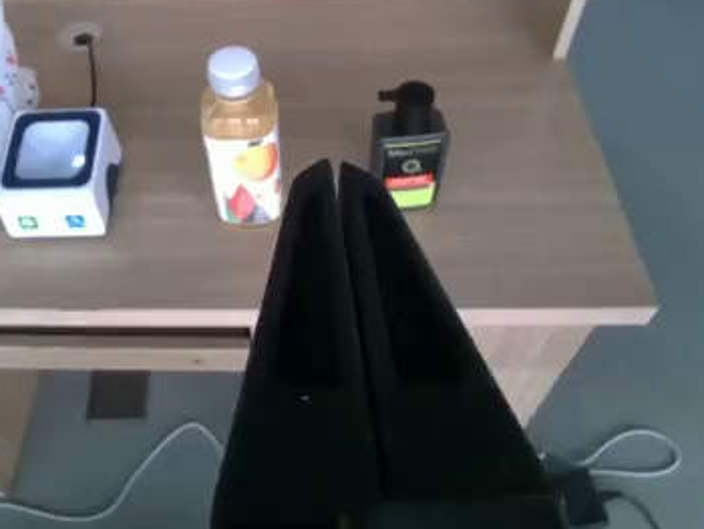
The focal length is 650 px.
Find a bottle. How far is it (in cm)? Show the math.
Pixel: (236, 103)
Endpoints: (204, 138), (276, 133)
Size in the image = sqrt((276 - 204)**2 + (138 - 133)**2) = 72 px
True size ~ 5.8 cm
Depth = focal length * true size / size in the image = 650 * 5.8 / 72 = 52.4 cm
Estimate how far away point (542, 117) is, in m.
0.70
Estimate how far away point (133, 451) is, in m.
1.15
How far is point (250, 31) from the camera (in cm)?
78.8
